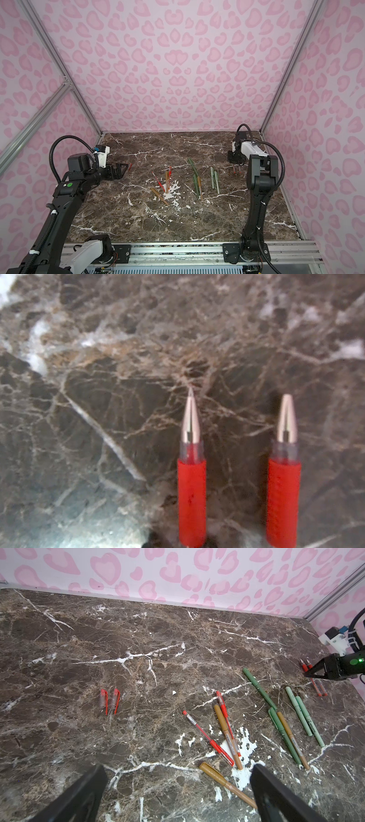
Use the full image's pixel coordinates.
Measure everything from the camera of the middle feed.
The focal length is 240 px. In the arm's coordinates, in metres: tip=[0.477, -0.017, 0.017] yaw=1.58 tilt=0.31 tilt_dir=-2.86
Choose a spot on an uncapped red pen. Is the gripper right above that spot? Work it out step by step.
Uncapped red pen: pixel (191, 499)
Spot straight below the gripper: (175, 530)
Error right in the picture ≈ 0.006 m
Error up in the picture ≈ 0.017 m
Picture right, in the arm's axes = (cos(yaw), sin(yaw)) = (cos(1.58), sin(1.58)) = (-0.009, 1.000)
Picture up, in the arm's axes = (-sin(yaw), cos(yaw)) = (-1.000, -0.009)
Move = error right × picture right + error up × picture up = 0.006 × (-0.009, 1.000) + 0.017 × (-1.000, -0.009) = (-0.017, 0.006) m
Goal = tip + move = (0.477, -0.017) + (-0.017, 0.006) = (0.460, -0.011) m
Length of the move = √((-0.017)² + 0.006²) = 0.018 m
Lined up (within 0.02 m)? 0.018 < 0.02, so yes
